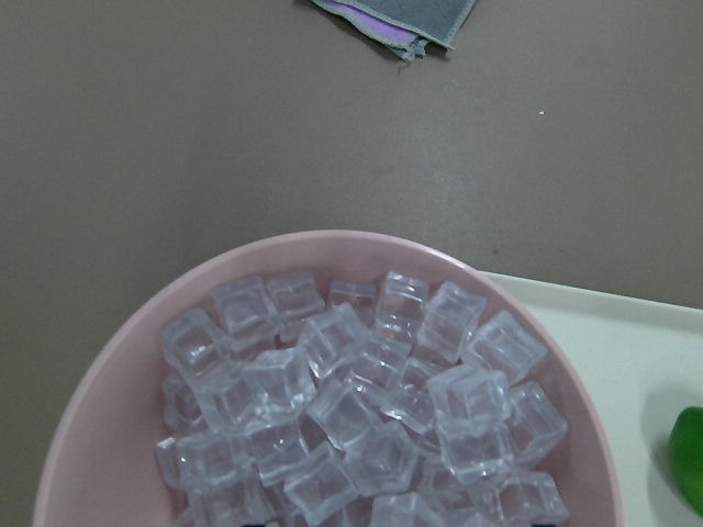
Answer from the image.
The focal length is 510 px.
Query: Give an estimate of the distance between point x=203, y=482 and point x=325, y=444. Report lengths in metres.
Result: Around 0.054 m, point to point.
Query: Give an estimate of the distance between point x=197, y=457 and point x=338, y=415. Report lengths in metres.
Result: Around 0.062 m, point to point.
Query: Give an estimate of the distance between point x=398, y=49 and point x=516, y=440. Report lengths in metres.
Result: Around 0.298 m, point to point.
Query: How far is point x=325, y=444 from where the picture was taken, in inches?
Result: Close to 8.4 in.
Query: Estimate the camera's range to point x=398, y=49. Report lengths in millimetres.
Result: Its depth is about 387 mm.
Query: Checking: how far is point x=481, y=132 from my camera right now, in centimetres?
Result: It's about 36.4 cm away.
